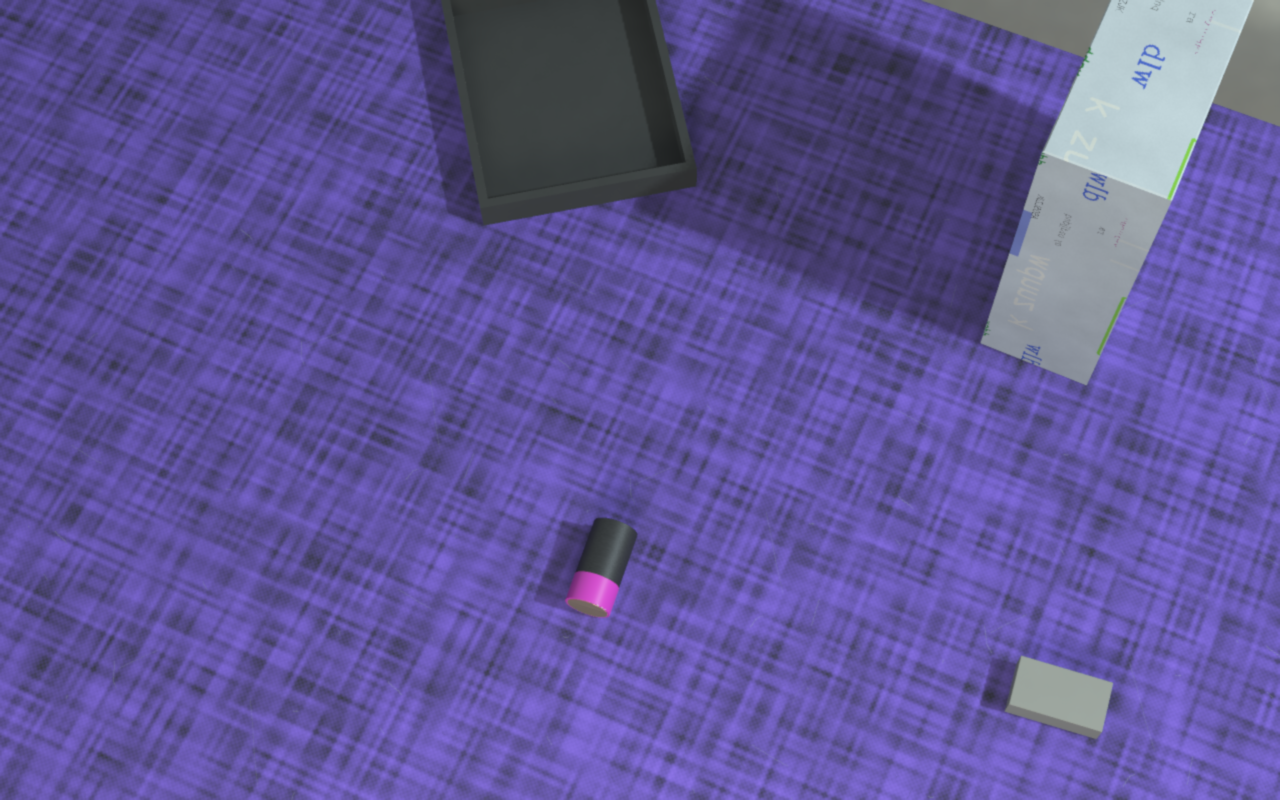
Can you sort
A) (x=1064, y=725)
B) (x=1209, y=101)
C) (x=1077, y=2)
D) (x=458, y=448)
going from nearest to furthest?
(x=1209, y=101)
(x=1064, y=725)
(x=458, y=448)
(x=1077, y=2)

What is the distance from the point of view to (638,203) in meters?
1.160

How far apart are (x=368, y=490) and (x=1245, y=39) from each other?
0.677m

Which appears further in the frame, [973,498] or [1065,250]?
[973,498]

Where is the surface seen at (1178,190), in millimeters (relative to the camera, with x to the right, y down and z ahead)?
(330, -128, 1154)

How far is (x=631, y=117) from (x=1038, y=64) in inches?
10.26

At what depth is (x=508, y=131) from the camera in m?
1.179

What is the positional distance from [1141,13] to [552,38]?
404 mm

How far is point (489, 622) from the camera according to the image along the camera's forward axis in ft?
3.452

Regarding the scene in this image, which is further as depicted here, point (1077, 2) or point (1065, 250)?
point (1077, 2)

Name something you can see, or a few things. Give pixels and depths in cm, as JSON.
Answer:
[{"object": "block", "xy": [1059, 697], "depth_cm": 101.0}, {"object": "box", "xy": [1109, 177], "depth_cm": 91.2}]

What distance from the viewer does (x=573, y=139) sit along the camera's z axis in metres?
1.176

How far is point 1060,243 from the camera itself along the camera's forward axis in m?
0.982

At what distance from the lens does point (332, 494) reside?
108.6cm

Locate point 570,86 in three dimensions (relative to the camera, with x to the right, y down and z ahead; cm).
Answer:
(-4.4, -19.8, 119.2)

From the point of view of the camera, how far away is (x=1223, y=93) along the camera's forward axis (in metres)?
1.351

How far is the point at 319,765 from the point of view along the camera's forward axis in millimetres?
1022

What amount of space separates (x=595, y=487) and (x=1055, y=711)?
28.4 centimetres
